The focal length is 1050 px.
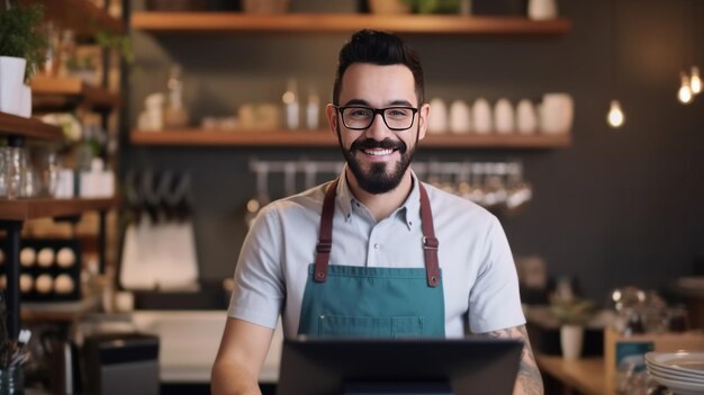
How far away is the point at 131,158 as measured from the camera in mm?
5277

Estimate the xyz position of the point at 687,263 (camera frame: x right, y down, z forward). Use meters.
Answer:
(1.71, 0.34, 5.33)

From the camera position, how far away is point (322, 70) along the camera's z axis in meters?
5.31

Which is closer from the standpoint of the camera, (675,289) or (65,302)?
(65,302)

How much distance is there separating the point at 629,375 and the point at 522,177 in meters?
2.14

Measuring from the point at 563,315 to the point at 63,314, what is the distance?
6.56 ft

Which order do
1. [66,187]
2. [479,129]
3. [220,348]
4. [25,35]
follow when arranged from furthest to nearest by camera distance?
[479,129] > [66,187] > [25,35] > [220,348]

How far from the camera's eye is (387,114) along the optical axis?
7.22 ft

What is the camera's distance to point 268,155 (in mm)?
5305

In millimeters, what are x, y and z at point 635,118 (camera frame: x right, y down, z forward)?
(1450, -402, 5340)

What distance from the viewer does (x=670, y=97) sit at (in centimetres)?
534

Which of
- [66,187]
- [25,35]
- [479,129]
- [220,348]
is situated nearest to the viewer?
[220,348]

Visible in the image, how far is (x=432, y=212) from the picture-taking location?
2410 mm

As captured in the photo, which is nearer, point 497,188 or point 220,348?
point 220,348

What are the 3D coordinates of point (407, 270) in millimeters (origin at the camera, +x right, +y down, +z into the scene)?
(124, 162, 2320)

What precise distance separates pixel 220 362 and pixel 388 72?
71cm

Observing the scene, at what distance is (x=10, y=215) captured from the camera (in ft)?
9.70

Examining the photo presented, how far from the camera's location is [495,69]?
5332 mm

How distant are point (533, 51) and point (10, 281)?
3160 millimetres

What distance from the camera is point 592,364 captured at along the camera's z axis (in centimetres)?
412

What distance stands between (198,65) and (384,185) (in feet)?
10.7

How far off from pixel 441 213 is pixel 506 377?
0.74m

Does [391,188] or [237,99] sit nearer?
[391,188]
